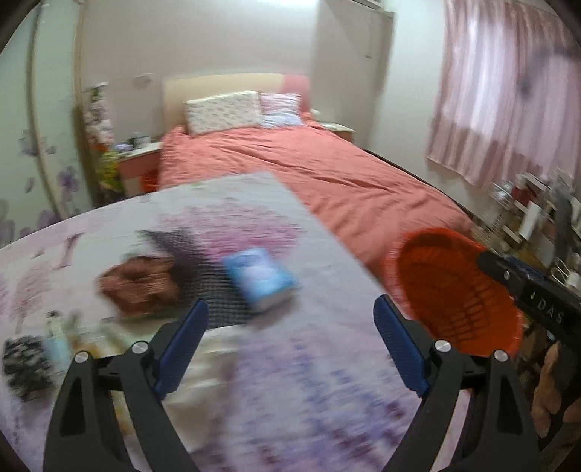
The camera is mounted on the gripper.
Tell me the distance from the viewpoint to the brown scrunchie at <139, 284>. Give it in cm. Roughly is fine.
17 cm.
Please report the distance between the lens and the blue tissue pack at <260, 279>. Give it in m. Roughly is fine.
0.23 m.
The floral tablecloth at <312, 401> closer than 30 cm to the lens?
Yes.
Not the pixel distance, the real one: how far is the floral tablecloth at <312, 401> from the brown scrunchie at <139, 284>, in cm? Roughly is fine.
18 cm.
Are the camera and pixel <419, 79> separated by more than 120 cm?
Yes.
